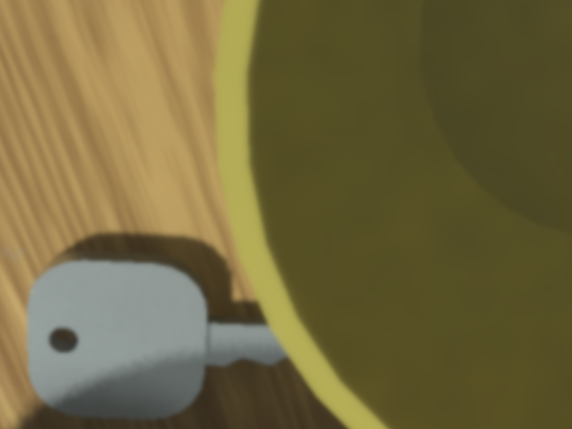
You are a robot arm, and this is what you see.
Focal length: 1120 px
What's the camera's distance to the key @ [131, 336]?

15.1 cm

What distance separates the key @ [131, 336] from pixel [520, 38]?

6.4 cm

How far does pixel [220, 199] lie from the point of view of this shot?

14.8 cm

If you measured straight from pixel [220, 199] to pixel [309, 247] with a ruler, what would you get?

2.7 cm

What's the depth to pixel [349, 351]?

12.4 cm

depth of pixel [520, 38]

13.8 cm

